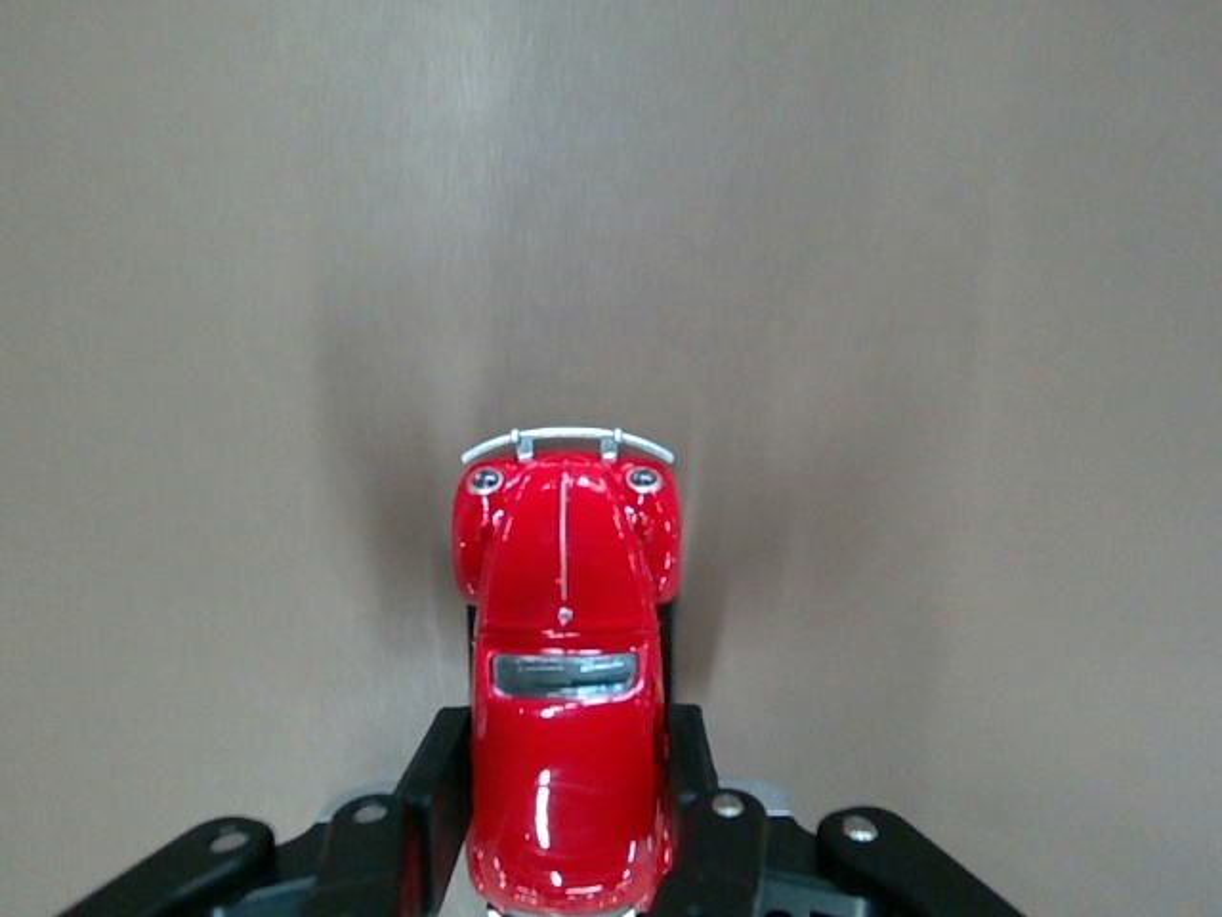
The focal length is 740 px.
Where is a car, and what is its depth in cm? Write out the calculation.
Location: (566, 526)
Opposite edges: (472, 672), (667, 672)
Span in pixels = 667 - 472 = 195 px
True span: about 3.8 cm
Distance from the camera = focal length * true span / span in pixels = 740 * 3.8 / 195 = 14.4 cm
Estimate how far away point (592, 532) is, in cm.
13.9
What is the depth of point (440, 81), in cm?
15.0
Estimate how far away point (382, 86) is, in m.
0.149
